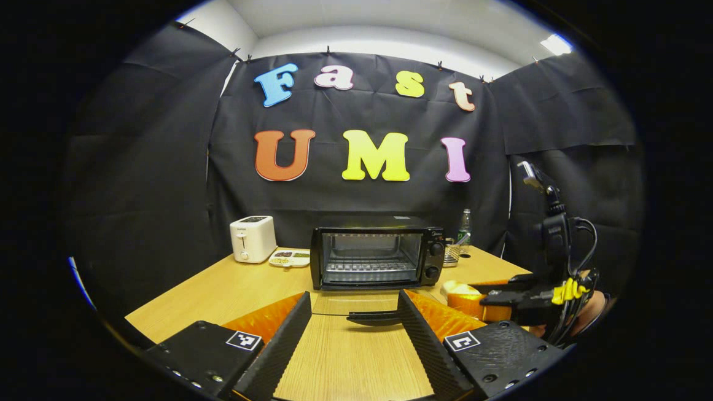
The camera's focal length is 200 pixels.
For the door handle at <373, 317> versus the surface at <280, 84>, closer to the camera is the door handle at <373, 317>.
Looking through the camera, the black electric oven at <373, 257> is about 61.5 cm away.
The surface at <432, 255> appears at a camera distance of 43.5 cm.
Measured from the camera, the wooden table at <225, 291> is 36.9 cm away.
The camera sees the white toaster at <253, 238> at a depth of 57.3 cm.
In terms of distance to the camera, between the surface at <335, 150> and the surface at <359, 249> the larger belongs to the surface at <335, 150>.
